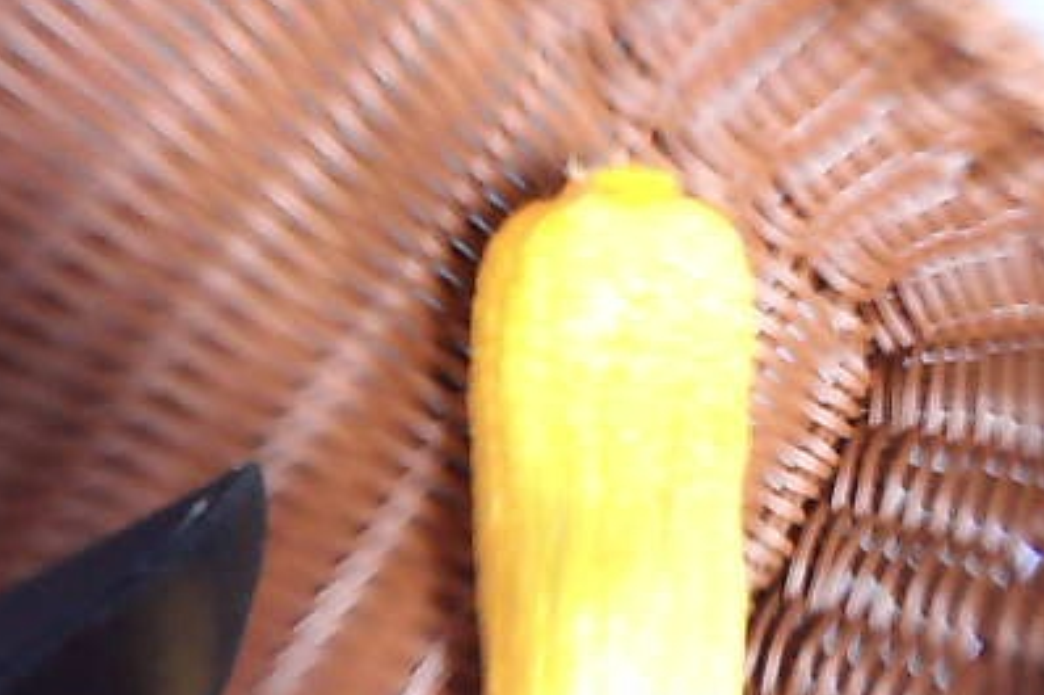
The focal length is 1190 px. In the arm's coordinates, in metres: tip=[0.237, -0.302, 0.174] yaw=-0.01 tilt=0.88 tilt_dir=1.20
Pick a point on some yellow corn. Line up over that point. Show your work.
Yellow corn: at (612, 520)
Going straight down, the gripper lands at: (494, 608)
Error right in the picture ≈ 0.015 m
Error up in the picture ≈ 0.012 m
Picture right, in the arm's axes = (cos(yaw), sin(yaw)) = (cos(-0.01), sin(-0.01)) = (1.000, -0.010)
Picture up, in the arm's axes = (-sin(yaw), cos(yaw)) = (0.010, 1.000)
Move = error right × picture right + error up × picture up = 0.015 × (1.000, -0.010) + 0.012 × (0.010, 1.000) = (0.015, 0.012) m
Goal = tip + move = (0.237, -0.302) + (0.015, 0.012) = (0.252, -0.290) m
Distance to move = √(0.015² + 0.012²) = 0.019 m
Lined up before the move (within 0.02 m)? 0.019 < 0.02, so yes
